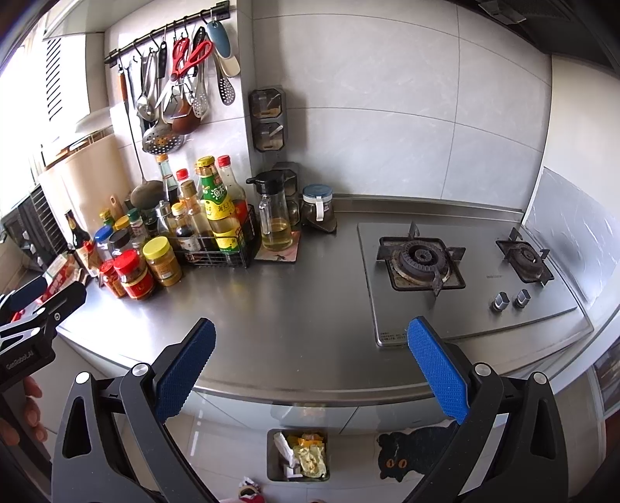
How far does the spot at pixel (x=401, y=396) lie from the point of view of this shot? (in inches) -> Around 12.6 inches.
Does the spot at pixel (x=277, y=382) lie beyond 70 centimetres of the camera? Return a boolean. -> false
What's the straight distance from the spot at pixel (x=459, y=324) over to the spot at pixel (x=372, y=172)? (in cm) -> Roughly 51.1 centimetres.
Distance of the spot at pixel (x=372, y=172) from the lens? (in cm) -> About 70.2 centimetres from the camera.
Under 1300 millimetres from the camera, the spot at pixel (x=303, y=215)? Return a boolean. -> true
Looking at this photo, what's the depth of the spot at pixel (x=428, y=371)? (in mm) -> Its depth is about 85 millimetres.
